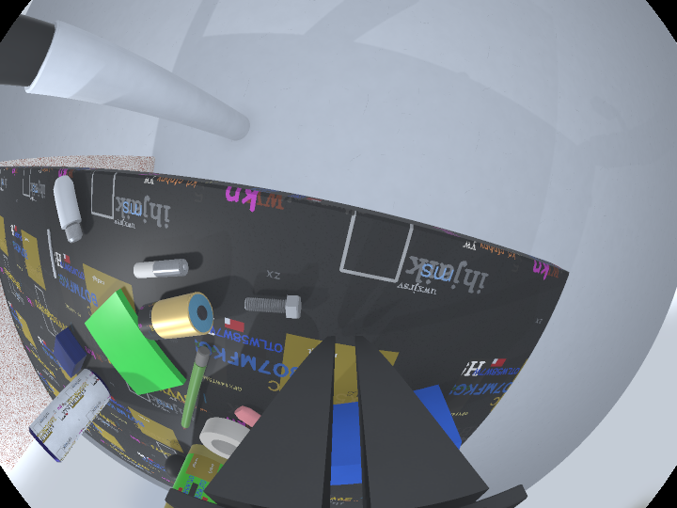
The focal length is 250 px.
- At what distance from the camera does the bolt @ <275, 306> appear, in cm?
- 13.1 centimetres
- Where along the depth axis is the plug @ <247, 415>, counting from the camera, in cm?
- 16.4 centimetres
- Estimate the distance from the camera to the tile @ <132, 347>. Give it in cm.
- 15.1 centimetres
